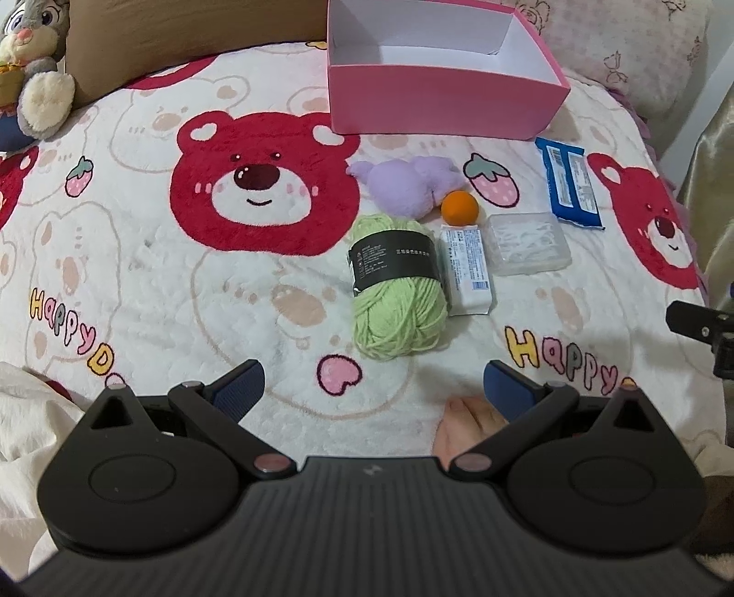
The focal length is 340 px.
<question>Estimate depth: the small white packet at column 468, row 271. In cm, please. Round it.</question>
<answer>Roughly 32 cm from the viewpoint.</answer>
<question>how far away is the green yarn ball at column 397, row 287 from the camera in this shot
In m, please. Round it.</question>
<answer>Depth: 0.25 m.</answer>
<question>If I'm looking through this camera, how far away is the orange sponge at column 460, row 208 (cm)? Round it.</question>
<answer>The orange sponge at column 460, row 208 sits about 34 cm away.</answer>
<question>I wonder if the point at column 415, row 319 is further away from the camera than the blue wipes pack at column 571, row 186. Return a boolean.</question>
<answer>false</answer>
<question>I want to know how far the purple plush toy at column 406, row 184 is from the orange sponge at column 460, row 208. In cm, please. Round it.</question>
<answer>6 cm</answer>
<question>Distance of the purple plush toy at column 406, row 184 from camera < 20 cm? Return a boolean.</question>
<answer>false</answer>
